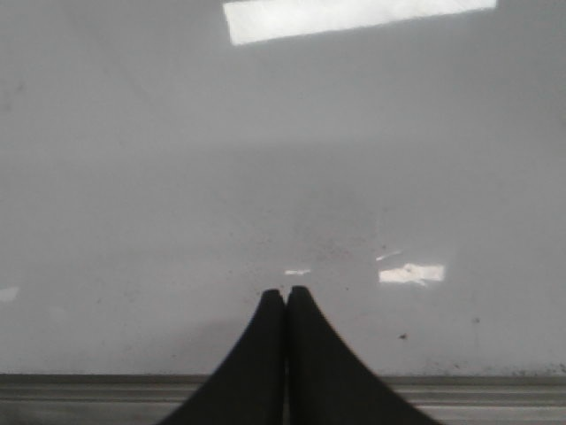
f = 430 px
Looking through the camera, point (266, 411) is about 6.2 cm away.
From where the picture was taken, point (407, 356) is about 14.6 cm away.
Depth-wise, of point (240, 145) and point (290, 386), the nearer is point (290, 386).
